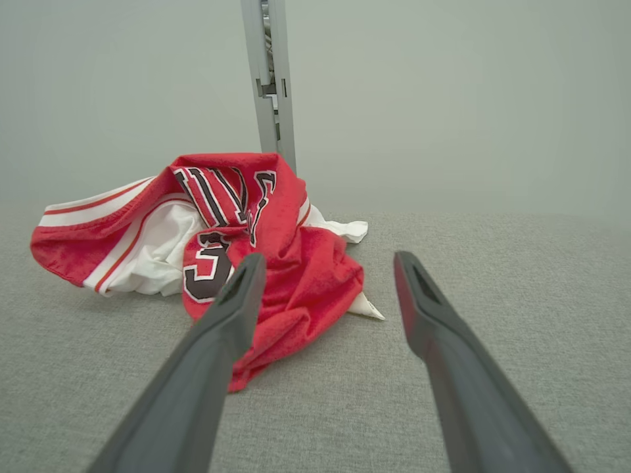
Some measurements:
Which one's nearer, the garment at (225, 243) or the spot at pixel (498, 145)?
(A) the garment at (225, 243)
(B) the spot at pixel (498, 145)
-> A
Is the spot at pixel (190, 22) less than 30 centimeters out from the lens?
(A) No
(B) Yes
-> A
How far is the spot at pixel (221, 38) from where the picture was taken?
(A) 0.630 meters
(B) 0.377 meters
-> A
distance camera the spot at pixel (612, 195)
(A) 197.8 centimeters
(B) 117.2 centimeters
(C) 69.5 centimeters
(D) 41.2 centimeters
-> C
